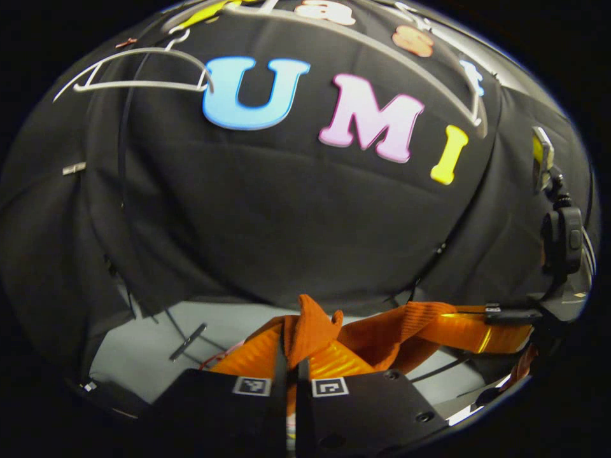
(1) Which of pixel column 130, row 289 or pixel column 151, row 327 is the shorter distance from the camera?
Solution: It's pixel column 130, row 289.
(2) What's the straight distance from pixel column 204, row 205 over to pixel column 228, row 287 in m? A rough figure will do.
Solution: The distance is about 0.56 m.
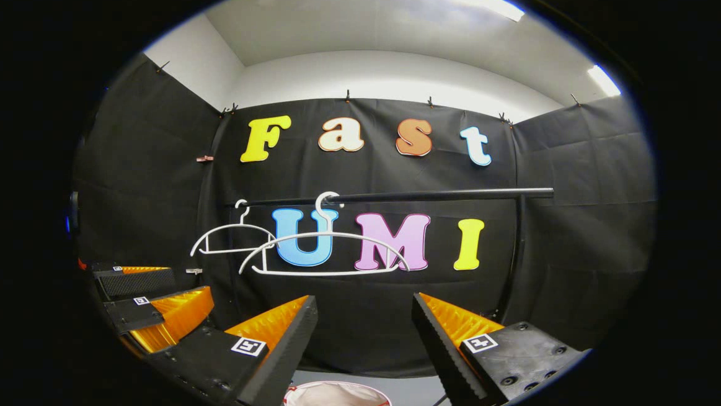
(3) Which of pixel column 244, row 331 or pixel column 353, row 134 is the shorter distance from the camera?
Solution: It's pixel column 244, row 331.
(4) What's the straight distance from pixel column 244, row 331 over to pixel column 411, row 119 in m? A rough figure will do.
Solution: The distance is about 1.19 m.
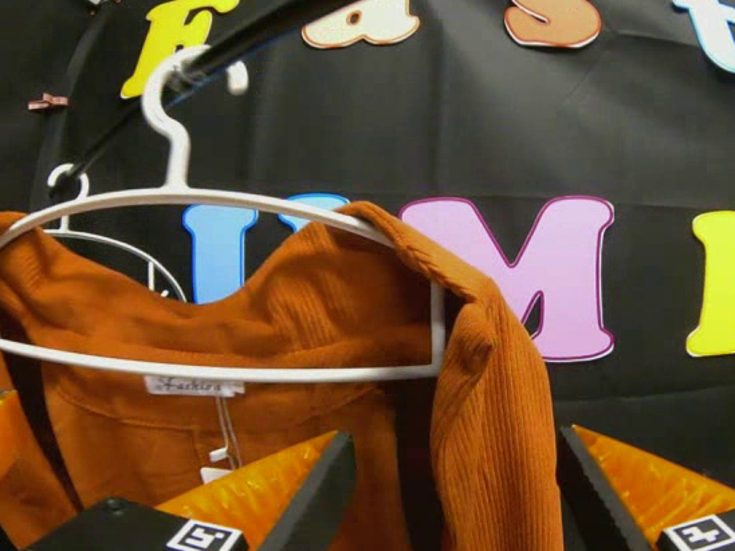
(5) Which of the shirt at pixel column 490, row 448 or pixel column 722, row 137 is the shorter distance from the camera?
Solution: It's the shirt at pixel column 490, row 448.
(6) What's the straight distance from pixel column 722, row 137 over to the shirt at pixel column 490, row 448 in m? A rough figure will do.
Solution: The distance is about 0.81 m.
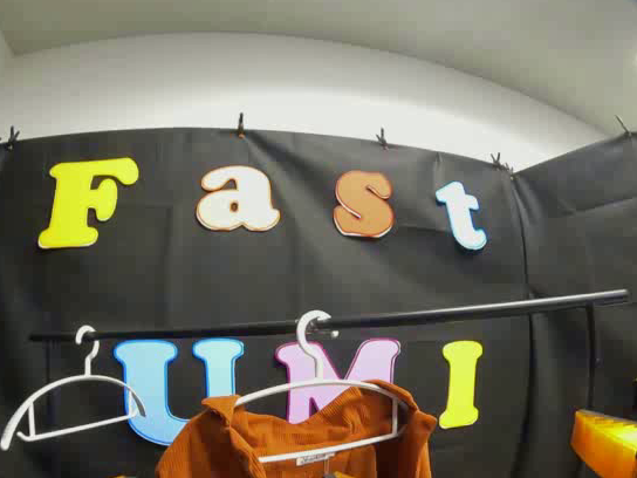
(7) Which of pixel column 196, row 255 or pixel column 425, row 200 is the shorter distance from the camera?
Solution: It's pixel column 196, row 255.
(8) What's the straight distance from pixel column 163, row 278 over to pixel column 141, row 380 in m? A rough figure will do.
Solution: The distance is about 0.32 m.
